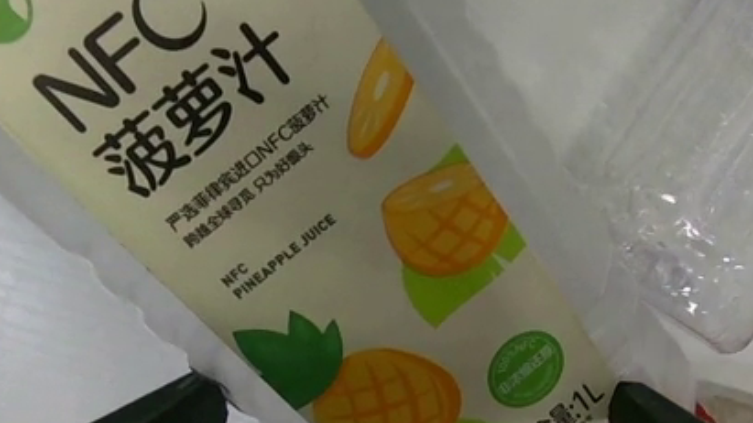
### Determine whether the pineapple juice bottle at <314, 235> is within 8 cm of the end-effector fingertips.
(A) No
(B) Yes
B

